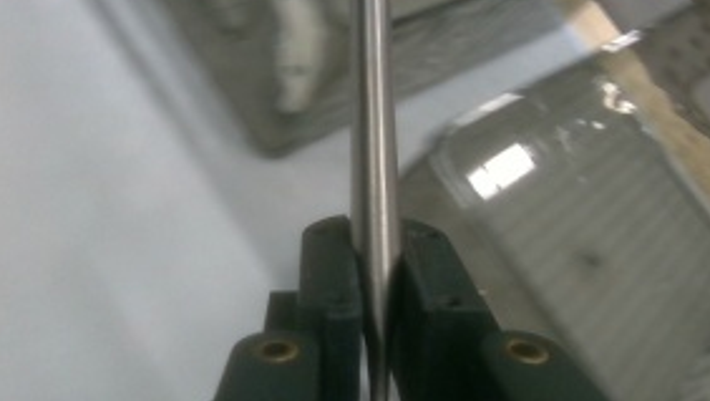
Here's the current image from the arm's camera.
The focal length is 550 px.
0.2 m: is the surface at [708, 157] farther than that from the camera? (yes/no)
yes
